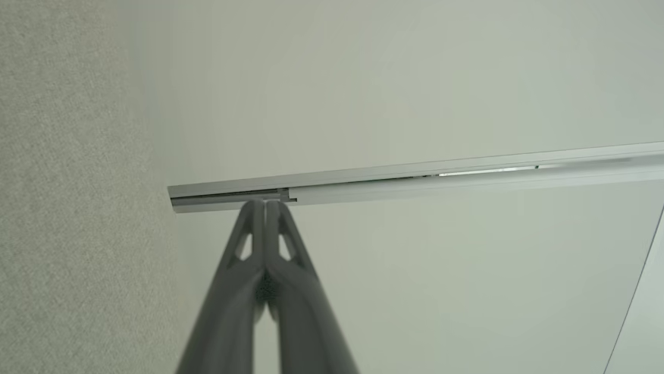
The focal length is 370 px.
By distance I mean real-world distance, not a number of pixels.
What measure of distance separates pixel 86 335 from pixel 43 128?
0.445 feet

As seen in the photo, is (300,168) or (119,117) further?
(300,168)

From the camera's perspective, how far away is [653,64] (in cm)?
69.0

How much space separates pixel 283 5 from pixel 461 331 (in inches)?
33.62

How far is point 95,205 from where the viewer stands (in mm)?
249

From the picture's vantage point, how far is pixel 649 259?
90.0cm

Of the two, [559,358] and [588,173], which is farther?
[559,358]

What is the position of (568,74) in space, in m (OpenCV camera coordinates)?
(0.403, -0.194, 0.689)

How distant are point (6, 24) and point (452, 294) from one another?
3.079ft

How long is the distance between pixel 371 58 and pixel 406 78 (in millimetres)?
72

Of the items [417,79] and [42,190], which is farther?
[417,79]

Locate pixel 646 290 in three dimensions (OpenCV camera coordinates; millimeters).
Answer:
(721, 237, 940)

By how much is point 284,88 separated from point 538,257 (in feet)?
2.20

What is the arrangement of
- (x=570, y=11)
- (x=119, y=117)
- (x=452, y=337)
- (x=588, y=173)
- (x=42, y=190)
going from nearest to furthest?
(x=42, y=190), (x=119, y=117), (x=570, y=11), (x=588, y=173), (x=452, y=337)

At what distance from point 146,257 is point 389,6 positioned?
20.74 inches

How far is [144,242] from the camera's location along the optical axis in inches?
12.84

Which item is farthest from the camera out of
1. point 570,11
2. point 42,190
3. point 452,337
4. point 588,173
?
point 452,337

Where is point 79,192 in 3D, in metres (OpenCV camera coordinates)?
(-0.171, 0.003, 0.230)

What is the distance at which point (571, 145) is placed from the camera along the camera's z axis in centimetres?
75.6

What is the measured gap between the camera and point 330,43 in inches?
24.79

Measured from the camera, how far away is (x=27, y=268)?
0.582ft

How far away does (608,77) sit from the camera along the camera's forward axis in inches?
27.40

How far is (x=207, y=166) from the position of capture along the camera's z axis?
71.7 centimetres
